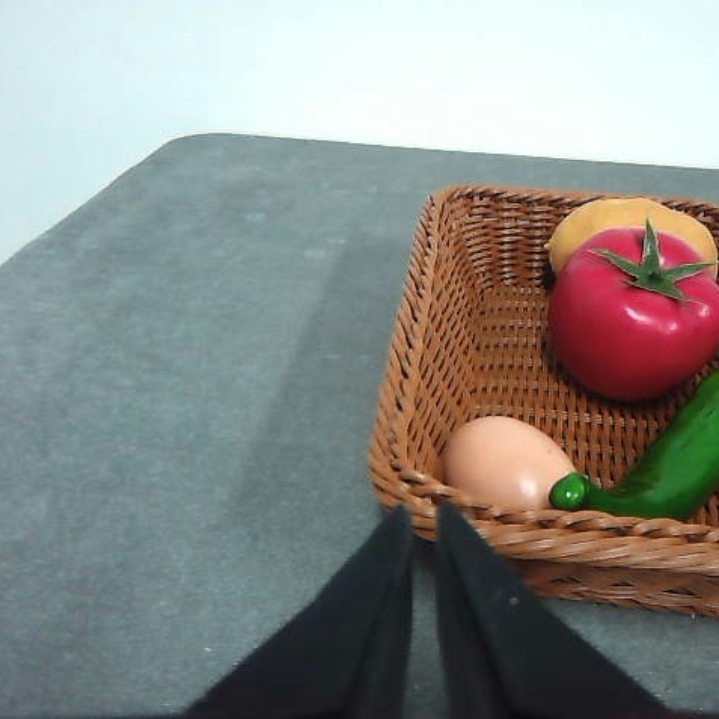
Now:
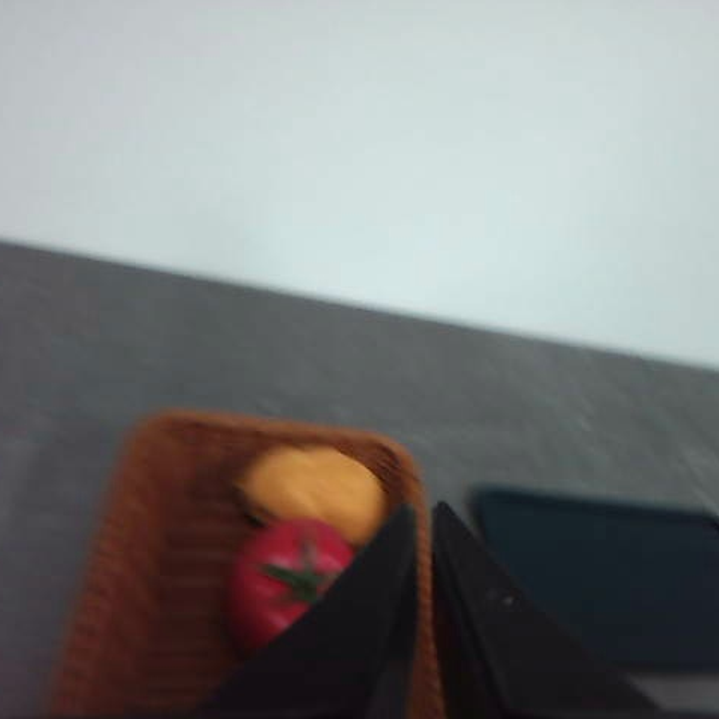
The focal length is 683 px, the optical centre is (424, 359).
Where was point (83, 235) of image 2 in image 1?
[352, 122]
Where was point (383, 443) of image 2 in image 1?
[707, 207]
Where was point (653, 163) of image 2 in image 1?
out of view
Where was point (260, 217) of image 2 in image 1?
[519, 71]
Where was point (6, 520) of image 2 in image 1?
[314, 300]
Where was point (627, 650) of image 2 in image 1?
out of view
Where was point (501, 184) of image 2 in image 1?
out of view
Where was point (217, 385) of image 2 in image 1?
hidden
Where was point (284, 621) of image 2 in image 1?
[635, 308]
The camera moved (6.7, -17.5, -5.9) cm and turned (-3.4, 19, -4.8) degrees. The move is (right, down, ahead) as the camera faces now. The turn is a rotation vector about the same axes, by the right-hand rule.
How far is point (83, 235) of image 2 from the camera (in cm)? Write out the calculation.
Same point in image 1: (352, 122)
Lens distortion: small
Corrected for the turn = (352, 122) rotated by (3.4, -19, 4.8) degrees = (126, 34)
Parallax in y = 34 − 235 = -201 px
Pixels from centre = 34 − 359 = -325 px
Depth = (focal length × move down − pixels from centre × move ahead) ÷ parallax = (683 × (-17.5) − (-325) × (-5.9)) ÷ (-201) = (-11952.5 − 1917.5) ÷ (-201) = -13870 ÷ (-201) = 69.0 cm
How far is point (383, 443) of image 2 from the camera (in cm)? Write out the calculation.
Same point in image 1: (707, 207)
Lens distortion: small
Corrected for the turn = (707, 207) rotated by (3.4, -19, 4.8) degrees = (480, 191)
Parallax in y = 191 − 443 = -252 px
Pixels from centre = 191 − 359 = -168 px
Depth = (focal length × move down − pixels from centre × move ahead) ÷ parallax = (683 × (-17.5) − (-168) × (-5.9)) ÷ (-252) = (-11952.5 − 991.2) ÷ (-252) = -12943.7 ÷ (-252) = 51.4 cm
